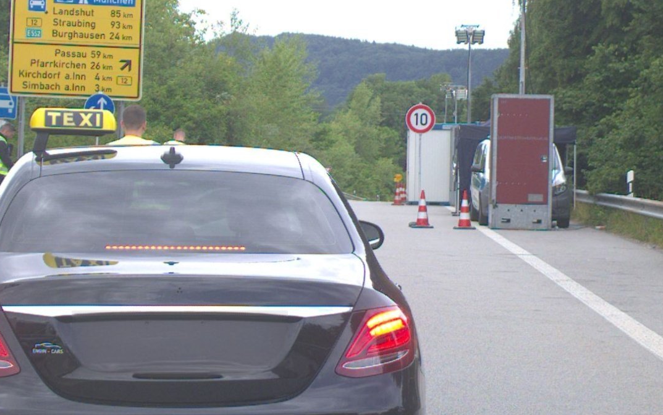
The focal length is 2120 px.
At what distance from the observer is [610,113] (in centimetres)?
5934

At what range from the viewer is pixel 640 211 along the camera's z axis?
42.4 metres

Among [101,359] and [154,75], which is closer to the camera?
[101,359]

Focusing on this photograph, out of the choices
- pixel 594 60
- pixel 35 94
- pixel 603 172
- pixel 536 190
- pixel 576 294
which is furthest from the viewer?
pixel 594 60

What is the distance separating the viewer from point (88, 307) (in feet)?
22.6

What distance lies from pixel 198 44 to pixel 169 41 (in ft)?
7.52

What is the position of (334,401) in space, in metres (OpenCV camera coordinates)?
(0.01, 0.63, 6.98)

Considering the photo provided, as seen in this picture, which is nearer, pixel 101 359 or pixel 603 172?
pixel 101 359

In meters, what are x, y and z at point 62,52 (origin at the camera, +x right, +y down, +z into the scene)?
(-6.70, -3.82, 52.61)

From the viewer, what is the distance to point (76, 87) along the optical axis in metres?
52.7

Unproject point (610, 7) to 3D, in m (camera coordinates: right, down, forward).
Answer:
(8.08, -5.76, 61.27)

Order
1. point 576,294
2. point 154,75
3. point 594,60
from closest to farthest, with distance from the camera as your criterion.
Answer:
point 576,294 → point 154,75 → point 594,60

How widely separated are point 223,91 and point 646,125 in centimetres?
1903

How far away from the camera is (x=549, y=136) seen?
1670 inches

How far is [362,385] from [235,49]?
215ft

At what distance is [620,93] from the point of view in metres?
58.4

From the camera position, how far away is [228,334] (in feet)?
22.9

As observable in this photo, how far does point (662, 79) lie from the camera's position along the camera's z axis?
54525 millimetres

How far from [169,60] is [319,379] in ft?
184

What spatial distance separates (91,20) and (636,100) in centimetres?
1542

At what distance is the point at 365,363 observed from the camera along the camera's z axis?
706 centimetres

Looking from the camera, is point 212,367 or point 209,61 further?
point 209,61

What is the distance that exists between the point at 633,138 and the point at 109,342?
42.6 metres
